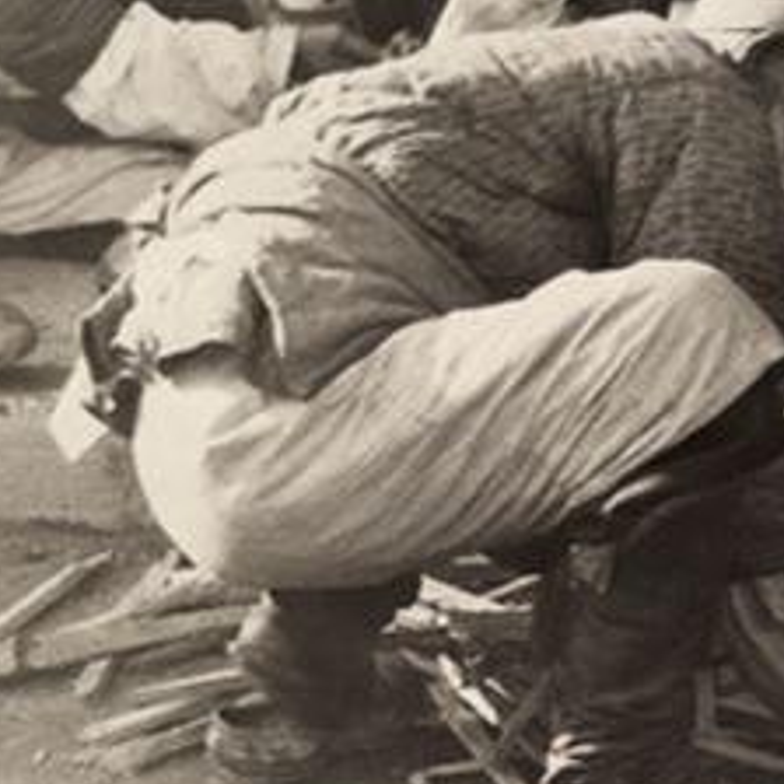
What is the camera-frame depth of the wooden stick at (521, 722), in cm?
575.8
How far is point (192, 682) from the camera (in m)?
6.176
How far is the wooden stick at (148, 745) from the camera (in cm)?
600.4
